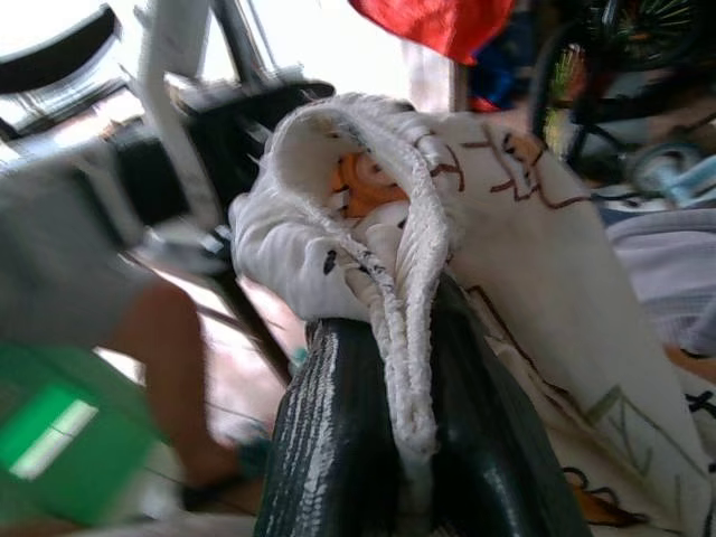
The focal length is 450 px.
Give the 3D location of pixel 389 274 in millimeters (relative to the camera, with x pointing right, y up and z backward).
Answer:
(5, -2, -67)

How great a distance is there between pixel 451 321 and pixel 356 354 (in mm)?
14

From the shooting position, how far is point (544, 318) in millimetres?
100

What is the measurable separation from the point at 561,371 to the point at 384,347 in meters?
0.06

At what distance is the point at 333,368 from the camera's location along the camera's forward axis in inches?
2.44

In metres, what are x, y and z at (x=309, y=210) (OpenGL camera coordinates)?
(-0.009, 0.009, -0.085)

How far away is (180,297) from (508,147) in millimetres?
608

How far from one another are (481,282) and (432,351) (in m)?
0.04

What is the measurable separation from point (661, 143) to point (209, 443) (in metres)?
1.13

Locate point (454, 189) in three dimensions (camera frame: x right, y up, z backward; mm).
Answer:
(19, 15, -92)

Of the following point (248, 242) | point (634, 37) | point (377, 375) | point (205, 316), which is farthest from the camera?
point (634, 37)

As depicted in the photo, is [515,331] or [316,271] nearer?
[316,271]

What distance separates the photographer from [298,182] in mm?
97

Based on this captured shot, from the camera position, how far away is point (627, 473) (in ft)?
0.32

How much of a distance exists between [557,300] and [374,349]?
0.06m

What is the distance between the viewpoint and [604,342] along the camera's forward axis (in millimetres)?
100

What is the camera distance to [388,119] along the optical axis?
0.306ft

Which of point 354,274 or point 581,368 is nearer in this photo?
point 354,274

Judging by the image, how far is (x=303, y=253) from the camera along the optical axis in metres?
0.07

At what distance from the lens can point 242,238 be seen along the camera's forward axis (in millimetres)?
89

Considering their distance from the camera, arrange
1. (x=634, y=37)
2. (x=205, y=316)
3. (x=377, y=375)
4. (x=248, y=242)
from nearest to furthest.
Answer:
1. (x=377, y=375)
2. (x=248, y=242)
3. (x=205, y=316)
4. (x=634, y=37)

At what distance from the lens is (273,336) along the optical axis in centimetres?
86.0

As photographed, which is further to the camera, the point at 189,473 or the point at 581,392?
the point at 189,473
